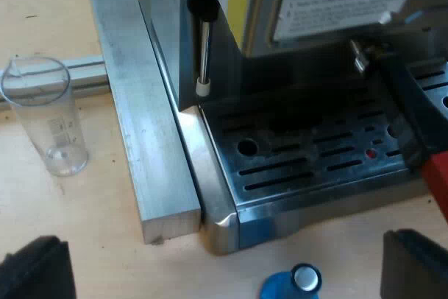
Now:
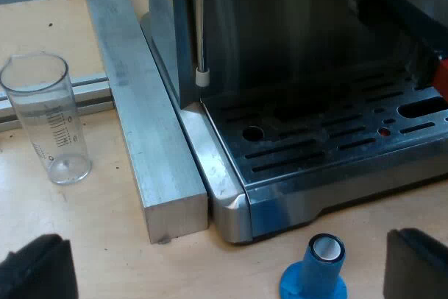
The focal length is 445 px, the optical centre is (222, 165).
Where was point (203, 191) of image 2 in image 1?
[197, 207]
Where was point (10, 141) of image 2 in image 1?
[6, 124]
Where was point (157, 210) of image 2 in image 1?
[154, 222]
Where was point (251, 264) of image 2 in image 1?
[236, 269]
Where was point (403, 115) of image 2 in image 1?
[391, 136]
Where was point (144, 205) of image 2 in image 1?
[142, 217]
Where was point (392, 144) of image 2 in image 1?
[377, 168]
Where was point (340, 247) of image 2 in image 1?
[317, 278]
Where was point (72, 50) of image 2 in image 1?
[66, 17]
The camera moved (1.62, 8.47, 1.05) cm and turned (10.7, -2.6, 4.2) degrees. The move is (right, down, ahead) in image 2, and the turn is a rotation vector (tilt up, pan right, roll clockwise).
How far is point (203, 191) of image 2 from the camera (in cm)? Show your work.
In image 1: (197, 207)
Lens distortion: small
Corrected for the turn = (197, 207) rotated by (-10.7, 2.6, -4.2) degrees = (223, 294)
Parallax in y = 294 − 191 = 103 px
Pixels from centre = 294 − 165 = 129 px
Depth = (focal length × move down − pixels from centre × move ahead) / parallax = (445 × 8.47 − 129 × 1.05) / 103 = (3769.15 − 135.45) / 103 = 3633.7 / 103 = 35.3 cm
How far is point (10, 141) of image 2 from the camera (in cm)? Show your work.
In image 1: (6, 124)
Lens distortion: small
Corrected for the turn = (6, 124) rotated by (-10.7, 2.6, -4.2) degrees = (30, 222)
Parallax in y = 222 − 141 = 81 px
Pixels from centre = 222 − 165 = 57 px
Depth = (focal length × move down − pixels from centre × move ahead) / parallax = (445 × 8.47 − 57 × 1.05) / 81 = (3769.15 − 59.85) / 81 = 3709.3 / 81 = 45.8 cm
